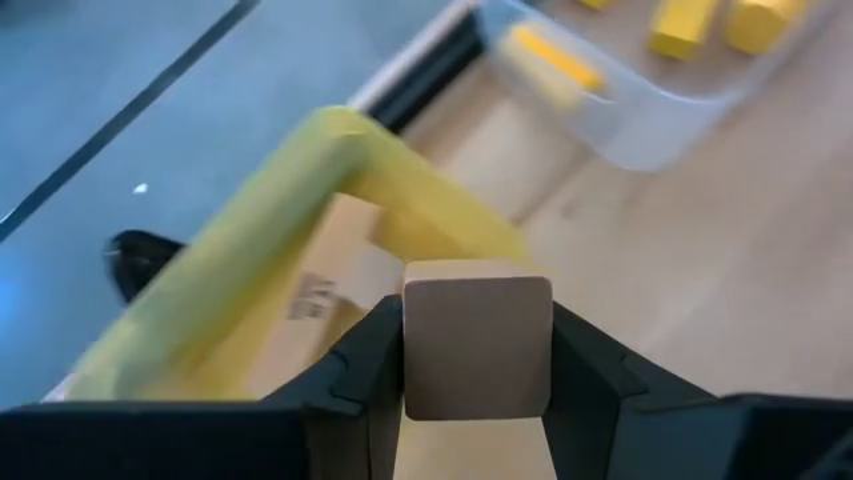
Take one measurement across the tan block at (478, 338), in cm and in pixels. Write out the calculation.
True span ≈ 2.9 cm
Endpoints: (404, 338), (551, 338)
Apparent span = 551 − 404 = 147 px
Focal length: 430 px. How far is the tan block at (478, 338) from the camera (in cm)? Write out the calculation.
Distance = focal length × true span ÷ apparent span = 430 × 2.9 ÷ 147 = 8.5 cm
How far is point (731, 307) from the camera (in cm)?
20.8
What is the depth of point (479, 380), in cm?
8.6
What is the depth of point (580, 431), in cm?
7.2
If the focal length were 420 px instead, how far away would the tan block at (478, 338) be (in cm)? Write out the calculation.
Distance = focal length × true span ÷ apparent span = 420 × 2.9 ÷ 147 = 8.3 cm
